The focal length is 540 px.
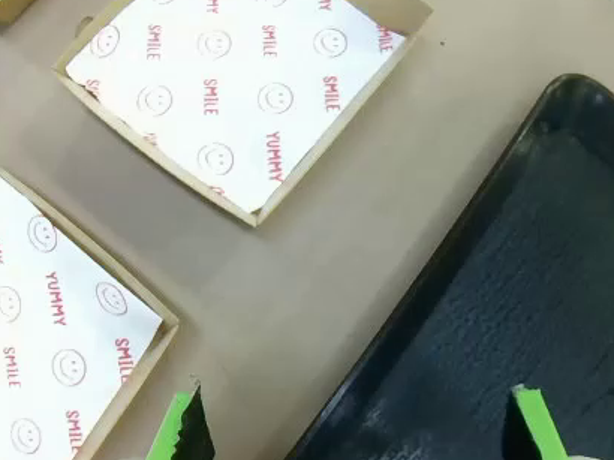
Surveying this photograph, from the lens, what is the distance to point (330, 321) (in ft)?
0.826

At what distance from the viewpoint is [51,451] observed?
23.0 centimetres

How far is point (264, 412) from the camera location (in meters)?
0.241

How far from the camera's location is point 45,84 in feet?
0.880

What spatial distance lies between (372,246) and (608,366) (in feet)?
0.468

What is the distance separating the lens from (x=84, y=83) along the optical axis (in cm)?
26.6

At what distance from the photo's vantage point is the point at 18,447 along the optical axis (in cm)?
22.9

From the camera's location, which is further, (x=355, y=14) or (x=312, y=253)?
(x=355, y=14)

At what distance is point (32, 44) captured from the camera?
272 millimetres

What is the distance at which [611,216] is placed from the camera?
0.876ft

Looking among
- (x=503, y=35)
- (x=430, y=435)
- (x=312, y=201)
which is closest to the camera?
(x=430, y=435)

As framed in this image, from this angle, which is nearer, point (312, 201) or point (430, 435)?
point (430, 435)

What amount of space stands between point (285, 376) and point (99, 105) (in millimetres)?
165

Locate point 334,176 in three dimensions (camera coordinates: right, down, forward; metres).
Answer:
(0.013, -0.027, 0.267)

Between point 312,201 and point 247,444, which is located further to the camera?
point 312,201

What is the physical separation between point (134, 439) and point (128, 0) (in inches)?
8.90

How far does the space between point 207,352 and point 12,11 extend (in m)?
0.223

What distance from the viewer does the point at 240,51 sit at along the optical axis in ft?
0.910

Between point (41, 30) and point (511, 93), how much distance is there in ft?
0.890

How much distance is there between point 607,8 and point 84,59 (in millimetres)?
327

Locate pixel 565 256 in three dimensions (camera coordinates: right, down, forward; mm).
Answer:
(134, 13, 260)

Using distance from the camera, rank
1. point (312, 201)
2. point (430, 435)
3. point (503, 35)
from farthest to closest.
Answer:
point (503, 35), point (312, 201), point (430, 435)

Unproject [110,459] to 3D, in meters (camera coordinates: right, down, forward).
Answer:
(-0.096, 0.108, 0.232)
